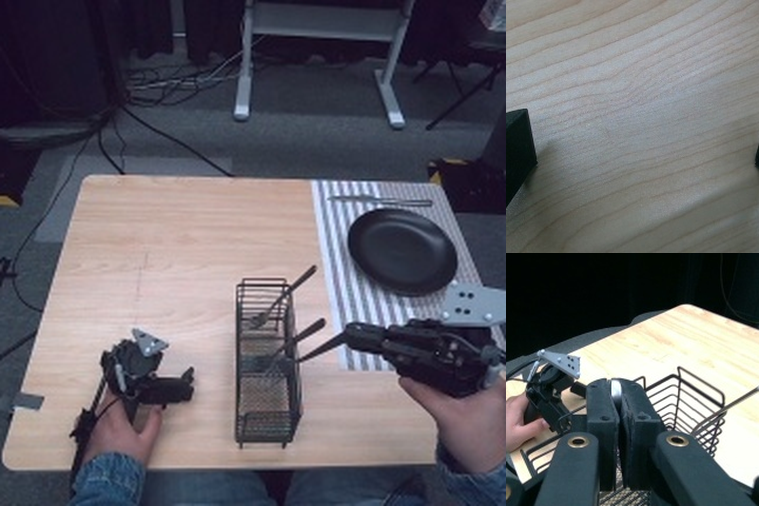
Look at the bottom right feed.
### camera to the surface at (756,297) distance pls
Roughly 1.616 m

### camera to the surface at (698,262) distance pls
Roughly 1.577 m

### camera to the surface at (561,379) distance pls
Roughly 0.366 m

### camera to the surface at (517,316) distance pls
Roughly 1.150 m

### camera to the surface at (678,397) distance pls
Roughly 0.344 m

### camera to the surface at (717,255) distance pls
Roughly 1.522 m

